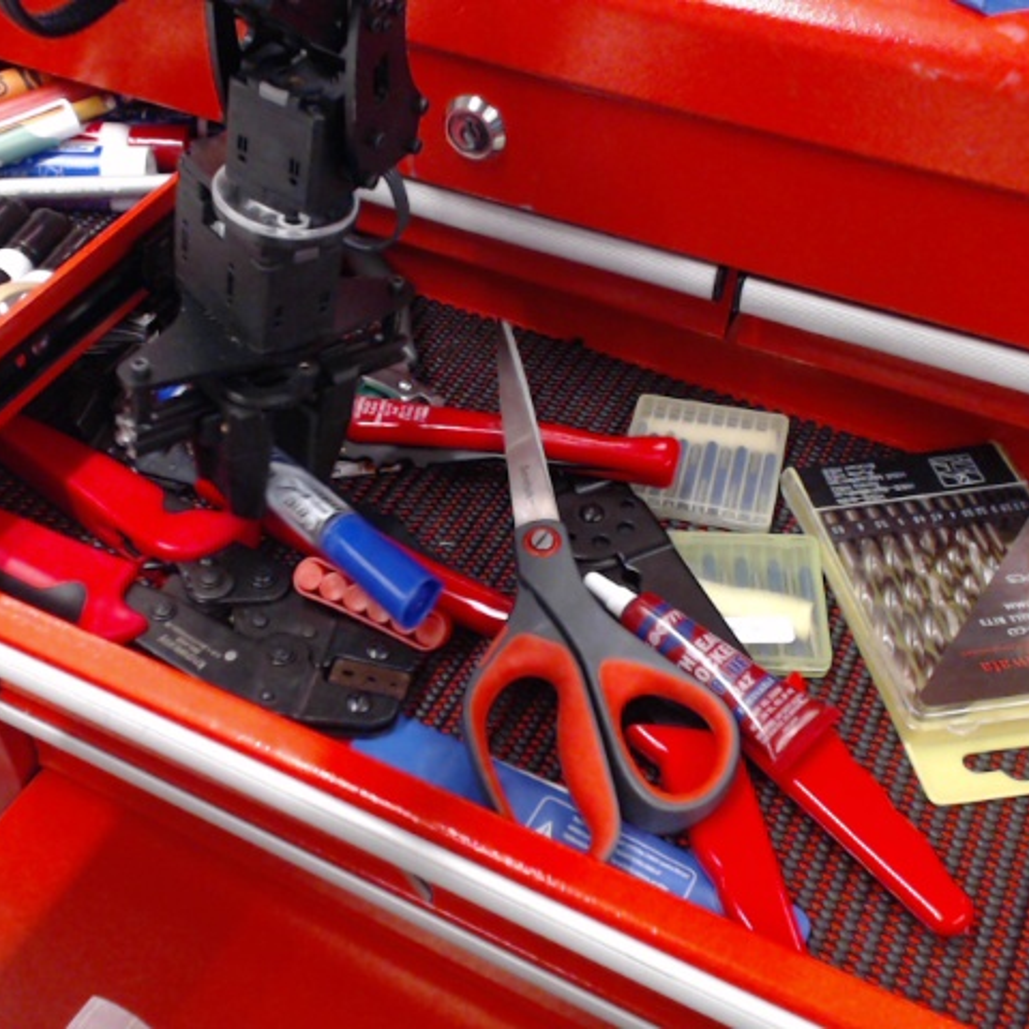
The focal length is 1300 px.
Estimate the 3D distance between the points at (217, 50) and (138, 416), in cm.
10.3
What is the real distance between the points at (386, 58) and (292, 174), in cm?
3.8
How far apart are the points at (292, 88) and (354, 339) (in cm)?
10.4
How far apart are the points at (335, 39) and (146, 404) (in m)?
0.117
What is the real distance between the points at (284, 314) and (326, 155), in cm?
5.1
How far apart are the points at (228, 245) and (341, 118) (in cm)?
5.2
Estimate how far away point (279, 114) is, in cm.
33.0
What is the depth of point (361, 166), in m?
0.339
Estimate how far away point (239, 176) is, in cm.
34.8
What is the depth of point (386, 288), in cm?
41.1
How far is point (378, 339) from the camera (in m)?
0.421
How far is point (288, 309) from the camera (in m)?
0.370
